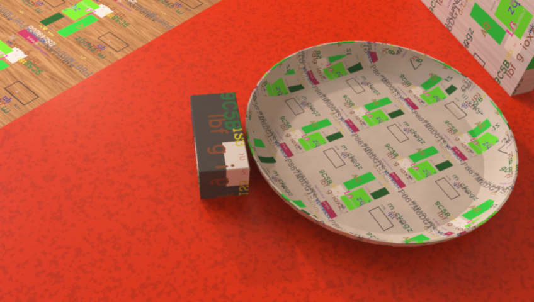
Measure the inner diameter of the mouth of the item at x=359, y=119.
23.3 centimeters

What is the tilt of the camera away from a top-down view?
41 degrees

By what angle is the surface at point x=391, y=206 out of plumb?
90 degrees

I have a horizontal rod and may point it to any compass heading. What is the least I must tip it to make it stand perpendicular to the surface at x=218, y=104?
90 degrees

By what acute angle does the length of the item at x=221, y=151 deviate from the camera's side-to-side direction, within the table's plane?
80 degrees

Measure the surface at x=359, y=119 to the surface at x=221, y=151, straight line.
14.7 centimeters

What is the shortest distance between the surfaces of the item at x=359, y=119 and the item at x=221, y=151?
0.4 centimeters

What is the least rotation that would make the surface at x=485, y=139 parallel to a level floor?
31 degrees

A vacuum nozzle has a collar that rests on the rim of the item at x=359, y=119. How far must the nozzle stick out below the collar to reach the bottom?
2.1 centimeters

